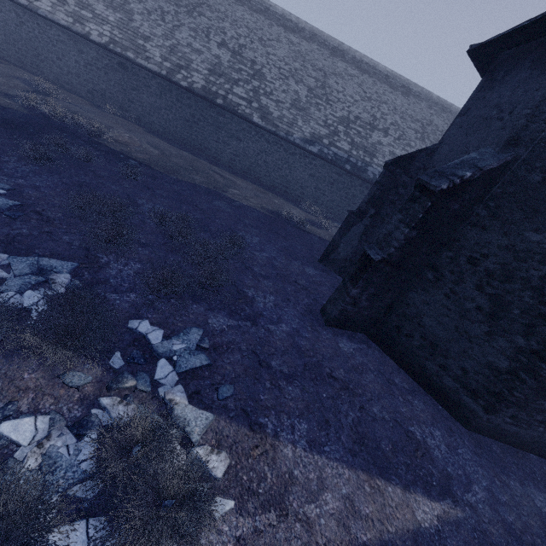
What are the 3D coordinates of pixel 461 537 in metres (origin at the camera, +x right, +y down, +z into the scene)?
(2.90, 4.09, 4.21)

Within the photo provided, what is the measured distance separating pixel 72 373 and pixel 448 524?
240 inches

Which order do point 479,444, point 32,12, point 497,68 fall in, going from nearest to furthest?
point 479,444 → point 497,68 → point 32,12

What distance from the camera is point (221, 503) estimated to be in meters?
3.27

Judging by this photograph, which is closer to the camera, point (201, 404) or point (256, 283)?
point (201, 404)

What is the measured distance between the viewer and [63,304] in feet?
14.1

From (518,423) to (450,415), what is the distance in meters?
1.28

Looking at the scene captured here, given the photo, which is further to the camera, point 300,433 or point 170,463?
point 300,433

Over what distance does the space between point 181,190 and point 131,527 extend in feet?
32.5

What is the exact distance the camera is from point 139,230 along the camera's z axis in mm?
6633

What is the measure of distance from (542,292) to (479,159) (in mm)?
2873

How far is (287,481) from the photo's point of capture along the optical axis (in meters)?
3.82

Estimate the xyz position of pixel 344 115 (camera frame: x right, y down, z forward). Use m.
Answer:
(4.35, -9.60, 16.66)

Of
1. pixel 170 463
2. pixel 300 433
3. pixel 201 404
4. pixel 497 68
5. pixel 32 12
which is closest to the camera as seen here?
pixel 170 463

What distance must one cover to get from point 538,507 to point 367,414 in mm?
3781

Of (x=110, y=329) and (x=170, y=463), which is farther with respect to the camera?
(x=110, y=329)

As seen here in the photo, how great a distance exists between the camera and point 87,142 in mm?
10461

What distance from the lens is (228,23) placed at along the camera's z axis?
16.4m

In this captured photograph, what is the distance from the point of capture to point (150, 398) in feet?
12.9

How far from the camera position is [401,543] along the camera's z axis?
379 cm

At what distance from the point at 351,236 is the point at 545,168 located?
5.20 m

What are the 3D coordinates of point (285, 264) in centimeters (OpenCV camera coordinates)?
(42, -27, 918)

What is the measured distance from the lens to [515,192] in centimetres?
534
